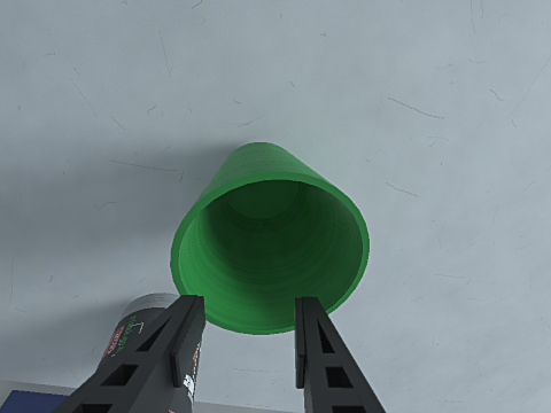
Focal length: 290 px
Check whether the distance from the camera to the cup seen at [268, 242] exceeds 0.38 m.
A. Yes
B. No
B
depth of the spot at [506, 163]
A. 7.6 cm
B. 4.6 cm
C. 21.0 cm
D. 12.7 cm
C
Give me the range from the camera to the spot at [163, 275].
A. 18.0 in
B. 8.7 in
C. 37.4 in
B
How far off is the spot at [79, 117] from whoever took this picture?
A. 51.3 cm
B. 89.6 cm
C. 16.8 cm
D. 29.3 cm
C
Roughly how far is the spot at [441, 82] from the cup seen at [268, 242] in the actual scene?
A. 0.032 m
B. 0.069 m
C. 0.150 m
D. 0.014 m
C
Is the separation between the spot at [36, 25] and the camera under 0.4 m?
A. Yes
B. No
A
